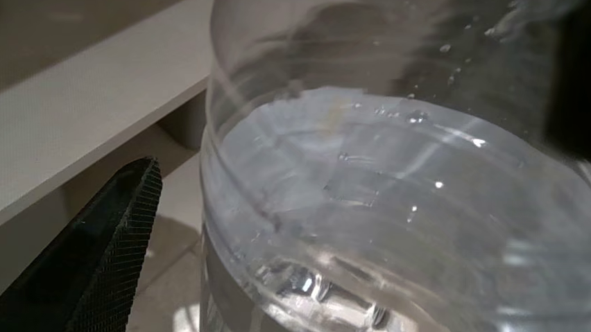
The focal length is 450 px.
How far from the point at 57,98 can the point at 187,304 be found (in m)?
0.459

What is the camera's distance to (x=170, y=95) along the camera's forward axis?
0.357m

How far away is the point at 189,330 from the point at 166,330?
3.7cm

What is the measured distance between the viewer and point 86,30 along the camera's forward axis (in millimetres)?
364

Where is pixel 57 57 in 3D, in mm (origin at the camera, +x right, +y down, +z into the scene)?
(-181, -82, 342)

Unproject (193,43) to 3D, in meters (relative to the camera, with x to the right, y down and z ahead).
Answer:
(-0.088, -0.105, 0.392)

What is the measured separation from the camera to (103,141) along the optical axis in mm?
318

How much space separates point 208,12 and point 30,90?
0.171 metres

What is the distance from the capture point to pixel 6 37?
33.7 cm

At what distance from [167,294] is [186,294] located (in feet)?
0.102

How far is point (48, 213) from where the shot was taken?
0.515 meters

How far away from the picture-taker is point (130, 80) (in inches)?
13.86

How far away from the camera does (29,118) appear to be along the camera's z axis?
30.9 centimetres

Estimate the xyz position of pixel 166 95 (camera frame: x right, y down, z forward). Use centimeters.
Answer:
(-10.2, -5.5, 35.6)

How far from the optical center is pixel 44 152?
0.299 metres

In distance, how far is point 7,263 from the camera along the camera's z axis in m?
0.510
